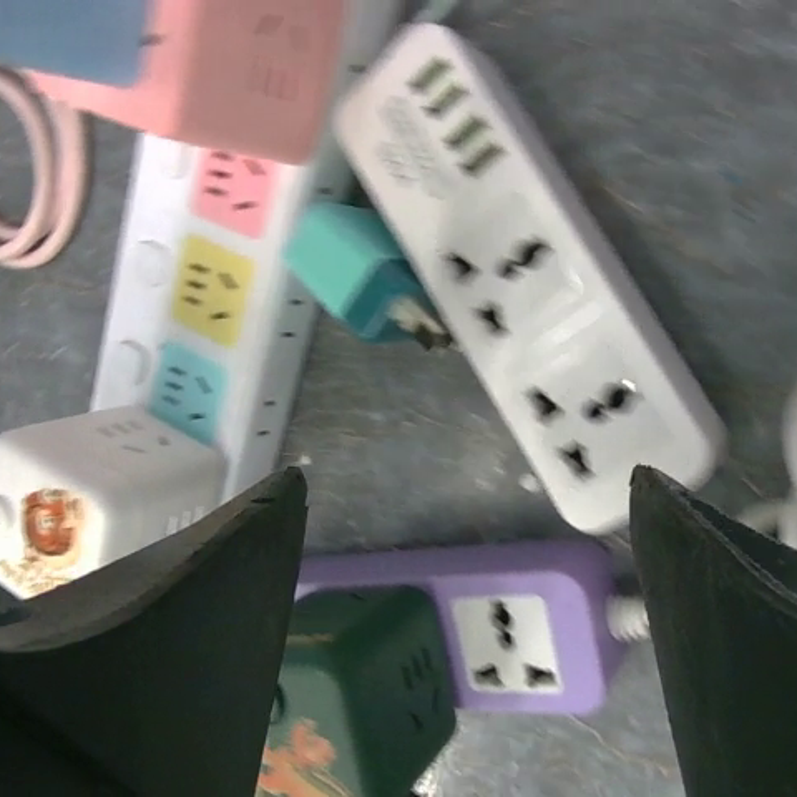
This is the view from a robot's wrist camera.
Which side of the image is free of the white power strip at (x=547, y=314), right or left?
Left
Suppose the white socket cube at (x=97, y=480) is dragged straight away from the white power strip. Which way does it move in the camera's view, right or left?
Left
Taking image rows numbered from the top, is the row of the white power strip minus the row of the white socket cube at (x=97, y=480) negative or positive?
Negative
